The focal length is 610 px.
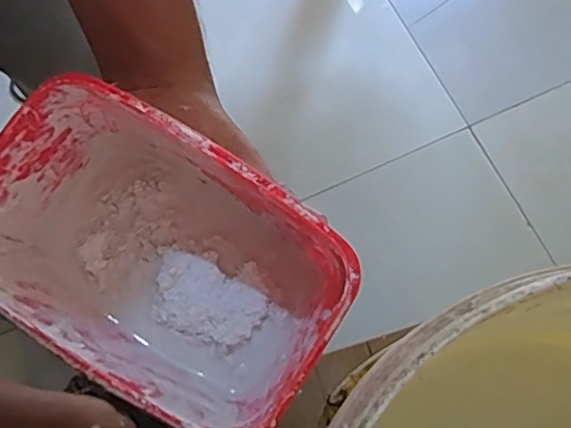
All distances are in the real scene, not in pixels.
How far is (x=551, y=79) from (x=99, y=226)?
52.68 inches

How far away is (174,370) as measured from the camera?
11.65 inches

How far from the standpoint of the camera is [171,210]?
0.322 meters

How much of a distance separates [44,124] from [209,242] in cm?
9.8

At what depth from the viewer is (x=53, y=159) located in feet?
0.963

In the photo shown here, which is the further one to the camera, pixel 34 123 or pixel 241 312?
pixel 241 312

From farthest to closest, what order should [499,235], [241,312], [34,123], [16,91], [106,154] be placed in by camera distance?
[16,91] → [499,235] → [106,154] → [241,312] → [34,123]

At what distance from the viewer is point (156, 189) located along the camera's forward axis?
1.049 feet

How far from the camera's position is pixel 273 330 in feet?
0.996

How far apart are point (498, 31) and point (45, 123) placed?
4.328 ft

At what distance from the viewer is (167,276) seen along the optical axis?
30.4 cm

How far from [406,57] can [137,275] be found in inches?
41.45

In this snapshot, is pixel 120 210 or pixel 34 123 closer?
pixel 34 123

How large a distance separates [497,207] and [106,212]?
0.955 metres

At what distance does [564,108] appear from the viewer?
4.055 feet

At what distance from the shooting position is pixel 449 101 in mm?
1194

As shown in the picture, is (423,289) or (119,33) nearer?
(119,33)

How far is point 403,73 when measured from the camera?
1249 millimetres

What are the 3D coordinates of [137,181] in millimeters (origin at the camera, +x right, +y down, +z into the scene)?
(-76, -17, 318)

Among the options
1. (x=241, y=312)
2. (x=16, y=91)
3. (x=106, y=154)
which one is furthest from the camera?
(x=16, y=91)

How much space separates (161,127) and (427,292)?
982 millimetres

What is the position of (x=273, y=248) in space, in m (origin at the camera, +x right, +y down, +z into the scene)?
(-0.006, 0.018, 0.314)

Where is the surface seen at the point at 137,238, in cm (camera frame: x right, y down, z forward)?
(-7.5, 1.2, 31.2)
